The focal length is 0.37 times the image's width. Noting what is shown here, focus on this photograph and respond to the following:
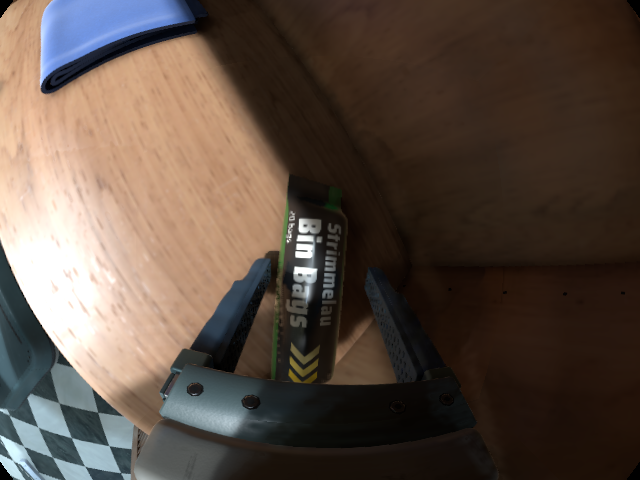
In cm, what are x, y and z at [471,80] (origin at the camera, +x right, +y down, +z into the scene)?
(11.9, -12.6, 12.7)

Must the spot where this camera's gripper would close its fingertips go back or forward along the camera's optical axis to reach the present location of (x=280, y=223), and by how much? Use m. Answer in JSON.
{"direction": "forward", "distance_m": 0.031}

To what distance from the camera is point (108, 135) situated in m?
0.115

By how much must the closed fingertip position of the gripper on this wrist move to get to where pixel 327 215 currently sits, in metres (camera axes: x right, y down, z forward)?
(0.006, -0.041, -0.005)

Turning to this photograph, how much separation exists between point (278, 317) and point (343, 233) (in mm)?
77

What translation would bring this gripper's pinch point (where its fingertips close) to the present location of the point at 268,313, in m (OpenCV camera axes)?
(-0.042, 0.037, 0.020)

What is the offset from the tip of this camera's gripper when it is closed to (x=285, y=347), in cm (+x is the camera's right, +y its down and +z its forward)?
(-2.3, 5.1, -1.5)

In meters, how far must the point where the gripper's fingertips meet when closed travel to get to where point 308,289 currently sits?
0.017

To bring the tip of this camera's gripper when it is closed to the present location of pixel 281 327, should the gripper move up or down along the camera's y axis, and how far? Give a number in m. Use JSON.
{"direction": "down", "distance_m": 0.038}

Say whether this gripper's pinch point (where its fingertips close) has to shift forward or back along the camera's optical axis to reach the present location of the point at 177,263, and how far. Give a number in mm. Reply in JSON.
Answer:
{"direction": "back", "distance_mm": 18}

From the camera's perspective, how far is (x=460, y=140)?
167 mm

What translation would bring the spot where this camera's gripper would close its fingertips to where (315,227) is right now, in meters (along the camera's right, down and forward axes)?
(-0.002, -0.033, -0.008)

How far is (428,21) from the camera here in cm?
11.4

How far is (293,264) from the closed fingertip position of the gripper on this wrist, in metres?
0.020

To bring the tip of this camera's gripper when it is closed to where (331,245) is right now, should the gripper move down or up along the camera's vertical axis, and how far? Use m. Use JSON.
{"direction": "up", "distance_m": 0.021}

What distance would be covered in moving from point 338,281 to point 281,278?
41 millimetres

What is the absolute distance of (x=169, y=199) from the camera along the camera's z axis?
146 mm

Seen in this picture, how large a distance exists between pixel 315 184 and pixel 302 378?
151mm

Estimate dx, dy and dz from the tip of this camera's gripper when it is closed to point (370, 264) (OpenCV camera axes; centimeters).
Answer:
(5.7, 0.3, 8.9)

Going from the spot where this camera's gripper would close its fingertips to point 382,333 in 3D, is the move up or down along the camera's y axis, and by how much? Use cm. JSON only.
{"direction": "down", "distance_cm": 2.6}
